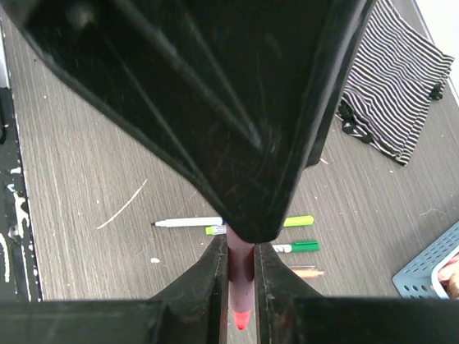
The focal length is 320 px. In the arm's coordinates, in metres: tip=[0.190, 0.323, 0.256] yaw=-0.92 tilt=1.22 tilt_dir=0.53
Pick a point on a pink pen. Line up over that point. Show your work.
Pink pen: at (240, 250)
Where the gripper would land: (174, 281)
Offset right in the image ~ -0.007 m, ignoring height (the point only appears right of the landing spot because of the viewpoint)
Offset up in the image ~ -0.010 m, ignoring height (the point only appears above the landing spot because of the viewpoint)
Image right, in the arm's axes = (cos(yaw), sin(yaw)) = (cos(-0.92), sin(-0.92)) = (0.606, -0.796)
Image up, in the arm's axes = (-sin(yaw), cos(yaw)) = (0.796, 0.606)
Move = offset right * image right + offset up * image up = -0.007 * (0.606, -0.796) + (-0.010) * (0.796, 0.606) = (-0.012, 0.000) m
Goal = tip + move = (0.190, 0.323) + (-0.012, 0.000) = (0.178, 0.323) m
Distance to move = sqrt((-0.012)**2 + 0.000**2) = 0.012 m
Lined up before the move (within 0.02 m)? 0.012 < 0.02, so yes
